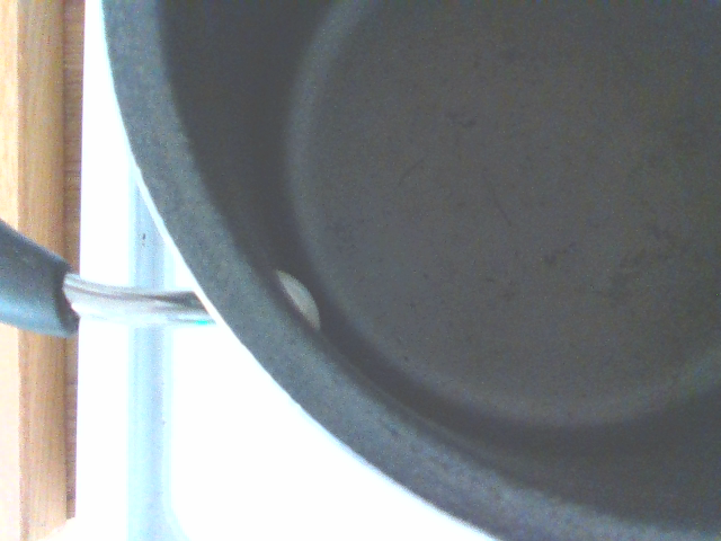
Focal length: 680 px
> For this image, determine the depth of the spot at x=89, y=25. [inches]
8.7 inches
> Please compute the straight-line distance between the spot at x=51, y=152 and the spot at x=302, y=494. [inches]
5.3 inches
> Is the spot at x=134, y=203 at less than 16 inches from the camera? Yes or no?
Yes
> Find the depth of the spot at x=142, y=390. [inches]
8.5 inches
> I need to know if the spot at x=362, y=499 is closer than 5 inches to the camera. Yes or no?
No
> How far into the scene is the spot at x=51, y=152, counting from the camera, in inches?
8.6 inches
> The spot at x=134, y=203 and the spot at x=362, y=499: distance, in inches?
4.7 inches
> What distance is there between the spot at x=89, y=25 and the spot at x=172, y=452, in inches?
5.5 inches
